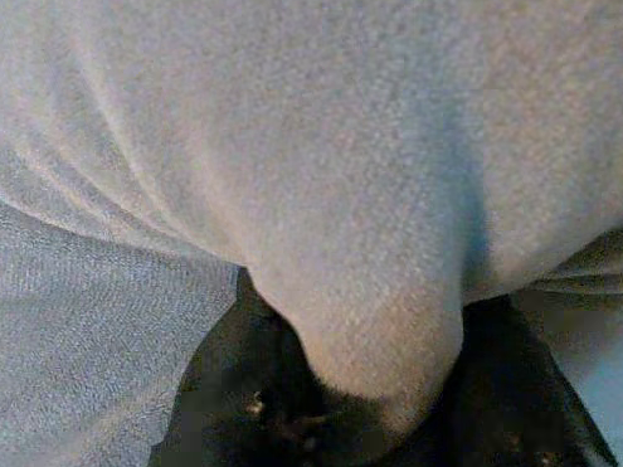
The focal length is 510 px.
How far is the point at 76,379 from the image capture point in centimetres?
10.5

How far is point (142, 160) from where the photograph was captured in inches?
2.55

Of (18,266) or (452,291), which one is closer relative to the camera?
(452,291)

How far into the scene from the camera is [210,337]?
0.218 ft

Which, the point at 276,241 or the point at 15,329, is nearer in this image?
the point at 276,241

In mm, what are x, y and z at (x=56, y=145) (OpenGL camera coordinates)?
(-39, 13, -78)

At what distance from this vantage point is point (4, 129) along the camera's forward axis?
85 mm

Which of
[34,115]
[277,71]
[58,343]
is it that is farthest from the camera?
[58,343]

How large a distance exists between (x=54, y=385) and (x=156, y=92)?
75mm

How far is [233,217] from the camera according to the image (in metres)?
0.06

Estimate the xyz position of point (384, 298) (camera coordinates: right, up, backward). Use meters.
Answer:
(0.008, -0.007, -0.056)

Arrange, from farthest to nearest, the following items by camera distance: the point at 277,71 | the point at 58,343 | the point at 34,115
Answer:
the point at 58,343 → the point at 34,115 → the point at 277,71

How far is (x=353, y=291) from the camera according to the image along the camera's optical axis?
0.188 ft

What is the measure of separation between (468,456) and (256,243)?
0.04m

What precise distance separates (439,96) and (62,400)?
96 millimetres

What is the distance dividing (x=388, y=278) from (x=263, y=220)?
0.63 inches

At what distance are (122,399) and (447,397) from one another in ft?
0.22

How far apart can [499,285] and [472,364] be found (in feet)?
0.03

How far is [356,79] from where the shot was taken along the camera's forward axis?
5.2cm

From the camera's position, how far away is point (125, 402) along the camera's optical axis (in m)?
0.10

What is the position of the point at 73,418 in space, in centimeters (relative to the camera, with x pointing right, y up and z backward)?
(-4.8, -3.7, -10.3)

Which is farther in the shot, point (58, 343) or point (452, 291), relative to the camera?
point (58, 343)

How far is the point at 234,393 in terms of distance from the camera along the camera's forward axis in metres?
0.06
